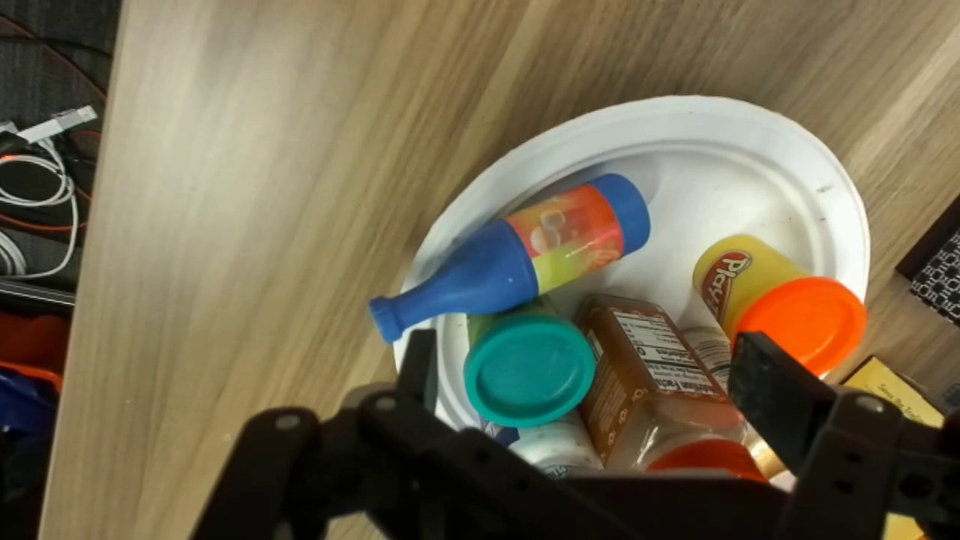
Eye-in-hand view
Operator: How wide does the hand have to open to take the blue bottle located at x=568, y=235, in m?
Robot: 0.032 m
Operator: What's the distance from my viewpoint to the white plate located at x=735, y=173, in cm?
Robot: 22.9 cm
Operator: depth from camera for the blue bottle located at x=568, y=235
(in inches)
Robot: 7.9 in
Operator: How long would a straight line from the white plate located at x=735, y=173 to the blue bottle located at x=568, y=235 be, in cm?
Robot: 8.4 cm
